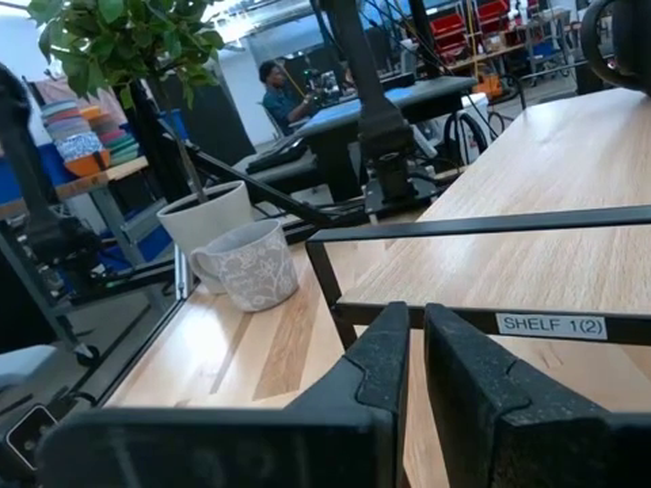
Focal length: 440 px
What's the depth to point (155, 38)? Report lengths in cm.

around 66 cm

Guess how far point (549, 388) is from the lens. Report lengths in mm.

around 60 mm

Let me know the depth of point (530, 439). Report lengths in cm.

around 5 cm

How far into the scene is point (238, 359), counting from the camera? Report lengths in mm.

around 512 mm

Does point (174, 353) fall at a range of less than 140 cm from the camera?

yes

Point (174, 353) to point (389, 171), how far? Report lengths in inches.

around 17 in

